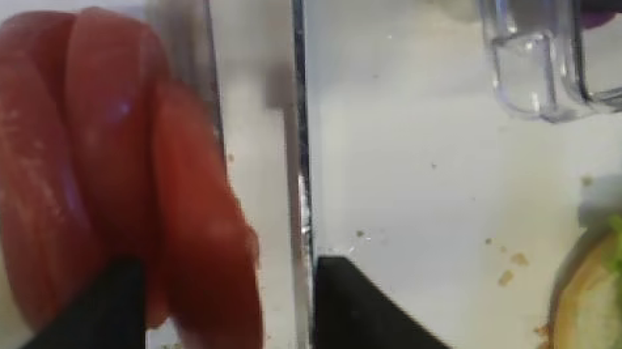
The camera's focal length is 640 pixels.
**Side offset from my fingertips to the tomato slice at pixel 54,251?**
left by 33 millimetres

